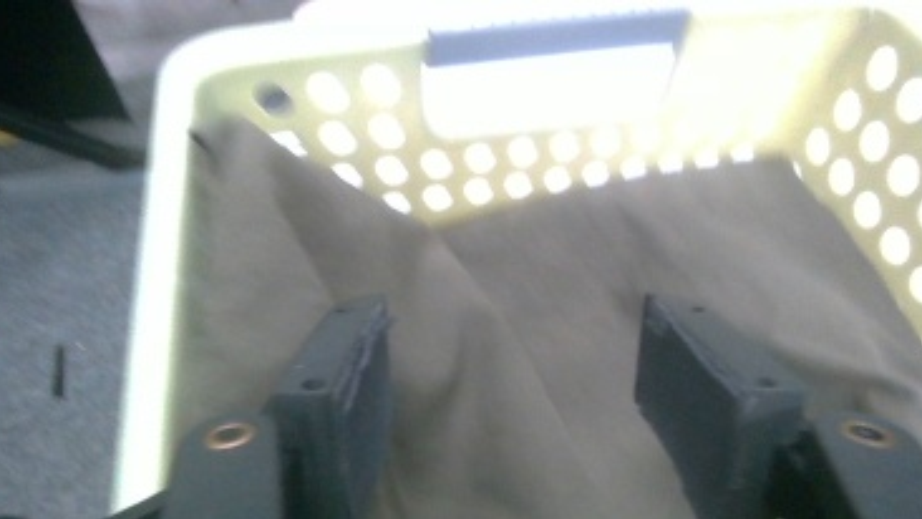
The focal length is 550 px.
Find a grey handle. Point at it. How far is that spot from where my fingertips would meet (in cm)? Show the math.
Where the fingertips would meet: at (508, 338), depth ≈ 11.4 cm
Grey handle: at (557, 39), depth ≈ 15.5 cm
Forward = object depth - fingertip depth = 15.5 - 11.4 = 4.1 cm
Right of the fingertips ≈ 1.8 cm
Down from the fingertips ≈ -8.2 cm
Total distance = sqrt(forward^2 + right^2 + down^2) = sqrt(4.1^2 + 1.8^2 + (-8.2)^2) = 9.3 cm
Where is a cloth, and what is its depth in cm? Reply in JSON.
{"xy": [532, 379], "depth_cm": 15.5}
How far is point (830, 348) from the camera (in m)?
0.148
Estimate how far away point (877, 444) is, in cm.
6.4
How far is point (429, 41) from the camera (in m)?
0.148
